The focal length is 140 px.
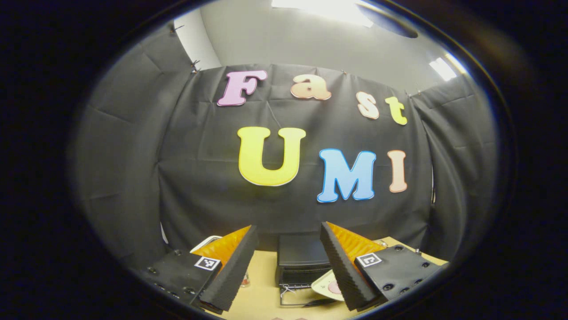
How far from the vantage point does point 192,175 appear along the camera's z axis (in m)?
0.655

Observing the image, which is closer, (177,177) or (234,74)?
(177,177)

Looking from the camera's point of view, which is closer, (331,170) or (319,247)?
(319,247)

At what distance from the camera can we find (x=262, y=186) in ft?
2.252

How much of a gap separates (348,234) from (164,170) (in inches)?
37.03

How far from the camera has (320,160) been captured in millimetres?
726

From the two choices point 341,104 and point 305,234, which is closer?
point 305,234

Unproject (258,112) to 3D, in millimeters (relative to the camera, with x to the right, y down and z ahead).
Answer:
(-144, -325, 744)

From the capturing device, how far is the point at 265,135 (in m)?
0.715

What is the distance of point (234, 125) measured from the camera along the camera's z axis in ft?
2.367

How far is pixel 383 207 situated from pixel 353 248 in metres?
0.879

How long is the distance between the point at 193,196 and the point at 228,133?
445mm

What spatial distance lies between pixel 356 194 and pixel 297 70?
100.1 centimetres

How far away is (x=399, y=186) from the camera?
71.3 centimetres

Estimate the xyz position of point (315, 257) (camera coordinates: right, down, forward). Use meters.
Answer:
(0.108, 0.372, 0.385)

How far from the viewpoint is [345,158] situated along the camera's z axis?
73.9 cm

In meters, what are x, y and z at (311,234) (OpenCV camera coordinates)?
(0.146, 0.440, 0.675)

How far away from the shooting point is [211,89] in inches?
29.02

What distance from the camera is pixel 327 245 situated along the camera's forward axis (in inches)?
4.38

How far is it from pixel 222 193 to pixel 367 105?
110.4cm

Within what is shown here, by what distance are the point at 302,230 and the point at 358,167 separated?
498 millimetres

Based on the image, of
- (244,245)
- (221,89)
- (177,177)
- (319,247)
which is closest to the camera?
(244,245)

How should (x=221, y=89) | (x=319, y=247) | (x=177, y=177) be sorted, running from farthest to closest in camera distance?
1. (x=221, y=89)
2. (x=177, y=177)
3. (x=319, y=247)
